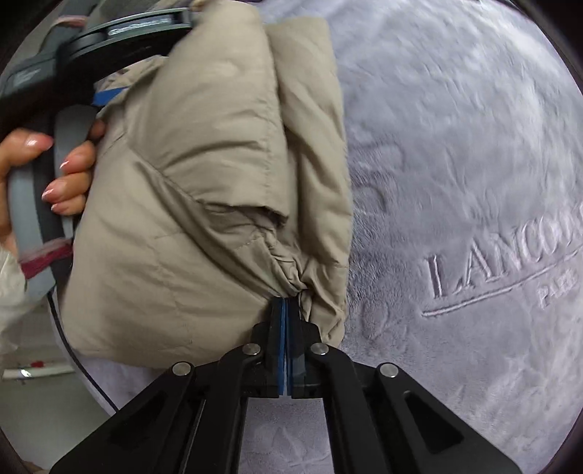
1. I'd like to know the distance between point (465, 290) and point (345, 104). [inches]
6.2 inches
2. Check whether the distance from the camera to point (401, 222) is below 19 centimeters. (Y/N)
Y
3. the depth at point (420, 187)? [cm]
11.8 centimeters
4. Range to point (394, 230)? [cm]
12.2 centimeters
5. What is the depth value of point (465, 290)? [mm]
96 millimeters
